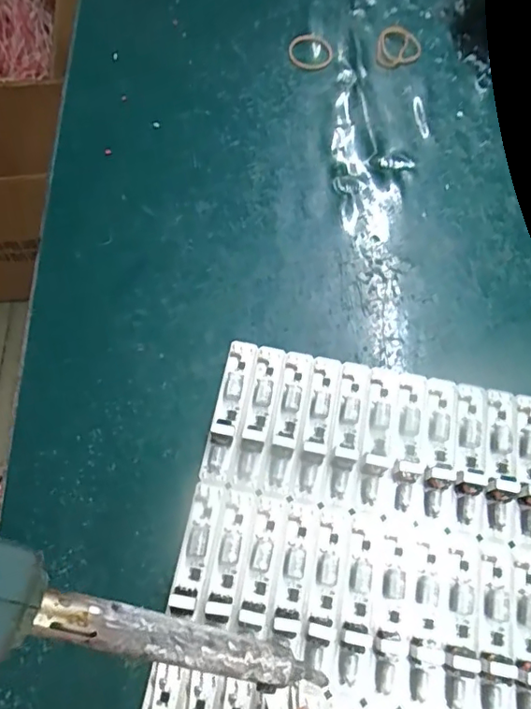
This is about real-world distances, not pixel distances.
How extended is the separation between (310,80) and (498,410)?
0.246m

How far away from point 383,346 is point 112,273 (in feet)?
0.516

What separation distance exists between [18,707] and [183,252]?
23.0 cm

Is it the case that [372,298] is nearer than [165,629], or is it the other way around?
[165,629]

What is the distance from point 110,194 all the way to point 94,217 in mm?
18

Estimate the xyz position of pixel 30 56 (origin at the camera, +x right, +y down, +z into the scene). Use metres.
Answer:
(-0.338, -0.428, 0.770)

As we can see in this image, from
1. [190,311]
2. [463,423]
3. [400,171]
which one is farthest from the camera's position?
[400,171]

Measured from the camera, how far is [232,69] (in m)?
0.366

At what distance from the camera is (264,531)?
0.249 meters

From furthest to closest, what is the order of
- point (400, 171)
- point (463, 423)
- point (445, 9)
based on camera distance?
point (445, 9) > point (400, 171) > point (463, 423)

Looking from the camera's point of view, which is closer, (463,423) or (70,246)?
(463,423)

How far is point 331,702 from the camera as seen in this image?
223 millimetres

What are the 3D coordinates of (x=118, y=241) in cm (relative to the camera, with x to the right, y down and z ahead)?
(-8.6, -6.6, 31.2)

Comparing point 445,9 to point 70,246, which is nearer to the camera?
point 70,246

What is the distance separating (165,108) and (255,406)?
0.209 meters

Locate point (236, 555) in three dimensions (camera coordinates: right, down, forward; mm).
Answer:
(-13, 89, 239)

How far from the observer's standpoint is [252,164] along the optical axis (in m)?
0.332

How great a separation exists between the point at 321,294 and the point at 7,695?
0.774 feet

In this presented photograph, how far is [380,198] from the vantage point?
324 millimetres

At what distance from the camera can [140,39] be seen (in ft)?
1.219

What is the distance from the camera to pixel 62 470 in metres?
0.260

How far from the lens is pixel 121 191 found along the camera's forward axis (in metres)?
0.323

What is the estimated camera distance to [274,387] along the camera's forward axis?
27.3cm
